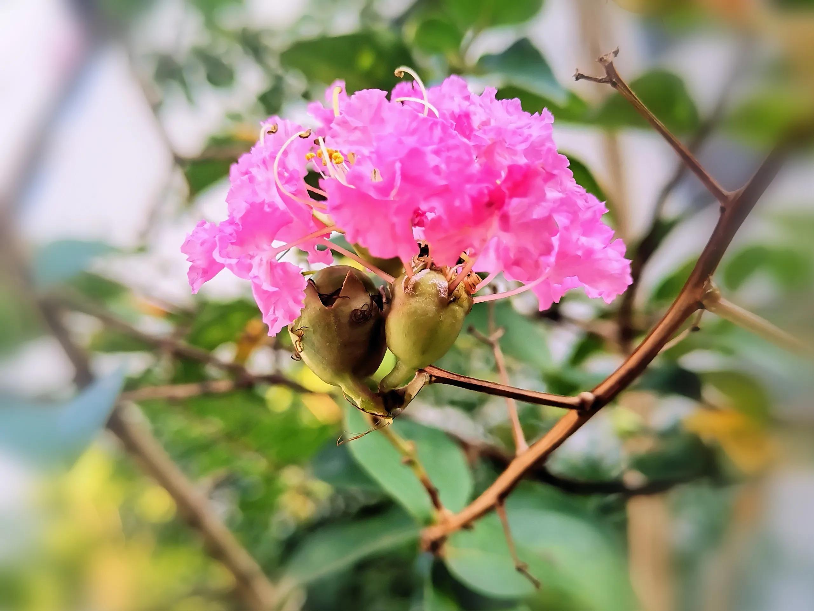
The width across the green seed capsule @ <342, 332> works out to 0.008 m.
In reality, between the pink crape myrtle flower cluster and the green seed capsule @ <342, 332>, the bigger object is the pink crape myrtle flower cluster.
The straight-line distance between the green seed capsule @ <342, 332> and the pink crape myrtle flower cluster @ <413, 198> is 0.013 m.
